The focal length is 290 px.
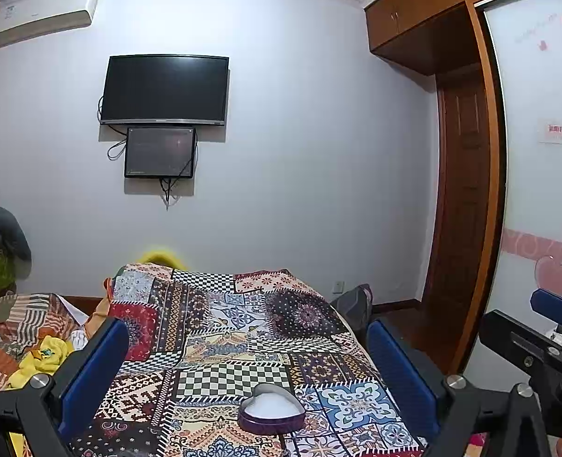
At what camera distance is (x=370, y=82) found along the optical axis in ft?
6.10

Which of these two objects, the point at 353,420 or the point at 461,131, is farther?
the point at 461,131

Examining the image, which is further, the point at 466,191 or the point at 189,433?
the point at 466,191

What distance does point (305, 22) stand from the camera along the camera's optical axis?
5.393ft

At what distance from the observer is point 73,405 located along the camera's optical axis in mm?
54

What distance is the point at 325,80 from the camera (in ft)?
5.74

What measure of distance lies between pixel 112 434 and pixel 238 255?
1484 millimetres

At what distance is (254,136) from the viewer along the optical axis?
5.452 feet

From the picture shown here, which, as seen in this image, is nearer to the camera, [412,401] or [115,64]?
[412,401]

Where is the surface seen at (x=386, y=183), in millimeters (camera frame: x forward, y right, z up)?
(2007, 788, 337)

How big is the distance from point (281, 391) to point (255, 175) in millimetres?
1419

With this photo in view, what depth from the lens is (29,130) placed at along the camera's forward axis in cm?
118.3

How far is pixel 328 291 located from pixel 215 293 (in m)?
1.18

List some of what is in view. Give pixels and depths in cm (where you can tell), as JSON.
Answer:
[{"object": "patchwork bedspread", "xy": [229, 339], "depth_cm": 70.9}, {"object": "purple heart-shaped box", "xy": [271, 414], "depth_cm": 35.9}, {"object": "wardrobe", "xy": [553, 187]}]

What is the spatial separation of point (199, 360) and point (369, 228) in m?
1.70

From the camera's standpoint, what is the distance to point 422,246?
87.40 inches

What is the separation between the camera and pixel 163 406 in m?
0.37

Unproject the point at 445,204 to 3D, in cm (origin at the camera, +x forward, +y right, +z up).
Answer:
(202.7, 132.9, 20.4)
